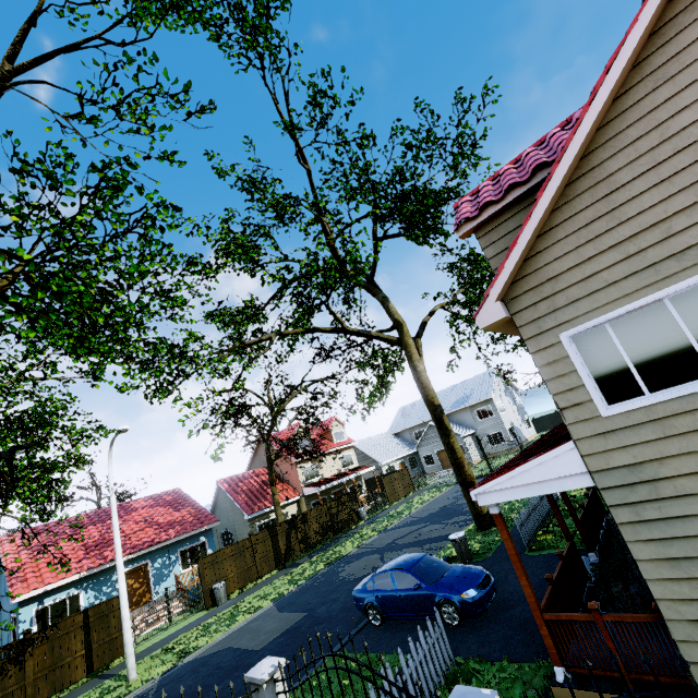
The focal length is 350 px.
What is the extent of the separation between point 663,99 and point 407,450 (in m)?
42.3

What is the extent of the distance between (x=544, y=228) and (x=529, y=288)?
101cm

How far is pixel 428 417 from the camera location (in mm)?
44438

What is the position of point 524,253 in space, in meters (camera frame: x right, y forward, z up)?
(2.96, 5.91, 1.61)

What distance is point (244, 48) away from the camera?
535 inches

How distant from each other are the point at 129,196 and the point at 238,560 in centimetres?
2028

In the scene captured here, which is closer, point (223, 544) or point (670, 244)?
point (670, 244)

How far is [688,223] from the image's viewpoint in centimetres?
472

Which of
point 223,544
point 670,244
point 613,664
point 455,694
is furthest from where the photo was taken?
point 223,544

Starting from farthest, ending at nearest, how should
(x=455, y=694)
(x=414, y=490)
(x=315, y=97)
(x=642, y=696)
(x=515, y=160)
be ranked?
1. (x=414, y=490)
2. (x=315, y=97)
3. (x=515, y=160)
4. (x=455, y=694)
5. (x=642, y=696)

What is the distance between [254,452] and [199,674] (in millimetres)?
23490

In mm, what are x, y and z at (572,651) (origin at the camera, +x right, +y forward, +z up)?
(3597, 5629, -4881)

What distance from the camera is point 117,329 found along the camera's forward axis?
8.55 metres

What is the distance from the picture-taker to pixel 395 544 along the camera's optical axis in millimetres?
18984

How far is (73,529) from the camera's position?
22.1 metres

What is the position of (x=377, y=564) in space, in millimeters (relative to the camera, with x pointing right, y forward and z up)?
(1382, 16688, -10299)

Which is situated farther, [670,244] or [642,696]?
[670,244]

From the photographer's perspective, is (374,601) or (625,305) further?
(374,601)

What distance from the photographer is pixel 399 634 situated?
974 cm

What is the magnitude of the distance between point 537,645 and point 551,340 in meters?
6.53

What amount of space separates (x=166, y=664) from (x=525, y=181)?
19.4 meters

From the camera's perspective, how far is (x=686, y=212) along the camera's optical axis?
474 cm

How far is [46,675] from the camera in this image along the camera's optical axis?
1375 centimetres
